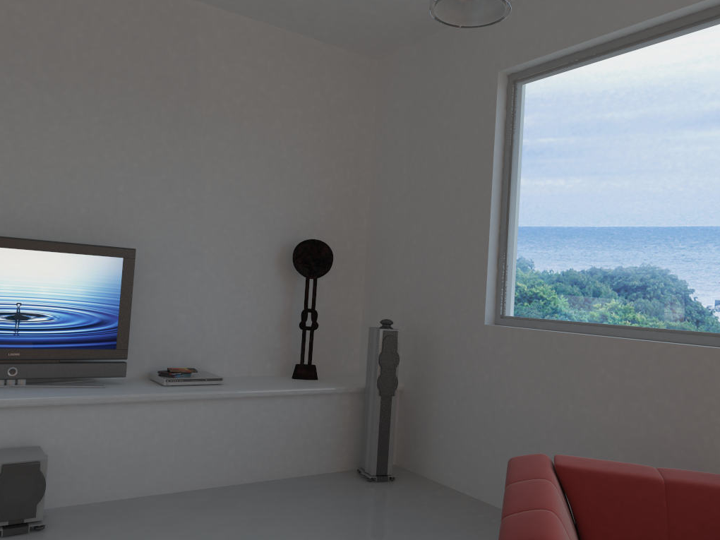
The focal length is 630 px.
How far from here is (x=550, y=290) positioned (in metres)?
4.10

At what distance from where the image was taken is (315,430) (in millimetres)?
4650

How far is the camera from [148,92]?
14.9 ft

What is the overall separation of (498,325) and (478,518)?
1.29m

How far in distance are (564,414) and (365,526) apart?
137cm

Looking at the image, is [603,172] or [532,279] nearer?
[603,172]

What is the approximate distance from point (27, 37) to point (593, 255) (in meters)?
3.89

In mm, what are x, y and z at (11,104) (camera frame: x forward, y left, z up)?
(4046, 2253, 1073)

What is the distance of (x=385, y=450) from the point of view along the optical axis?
4601 mm

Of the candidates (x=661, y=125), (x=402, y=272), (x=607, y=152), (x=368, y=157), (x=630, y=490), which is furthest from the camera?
(x=368, y=157)

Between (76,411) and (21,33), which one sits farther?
(21,33)

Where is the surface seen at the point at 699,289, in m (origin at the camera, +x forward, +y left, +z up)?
(3.31, -1.80, -0.10)

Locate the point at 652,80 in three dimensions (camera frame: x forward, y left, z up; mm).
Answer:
(3622, -1692, 1094)

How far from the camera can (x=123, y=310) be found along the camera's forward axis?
421cm

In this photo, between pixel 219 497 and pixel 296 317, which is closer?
pixel 219 497

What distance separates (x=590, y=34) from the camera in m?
3.84

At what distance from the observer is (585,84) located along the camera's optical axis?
4000 mm

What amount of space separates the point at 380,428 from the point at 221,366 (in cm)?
133

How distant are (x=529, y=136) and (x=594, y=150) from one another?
1.81 feet

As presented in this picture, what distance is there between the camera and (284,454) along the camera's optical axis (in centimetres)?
450

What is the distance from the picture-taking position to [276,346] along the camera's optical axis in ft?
16.8

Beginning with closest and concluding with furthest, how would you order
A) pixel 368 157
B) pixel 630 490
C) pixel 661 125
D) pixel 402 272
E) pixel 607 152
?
pixel 630 490
pixel 661 125
pixel 607 152
pixel 402 272
pixel 368 157

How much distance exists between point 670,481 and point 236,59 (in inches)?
164
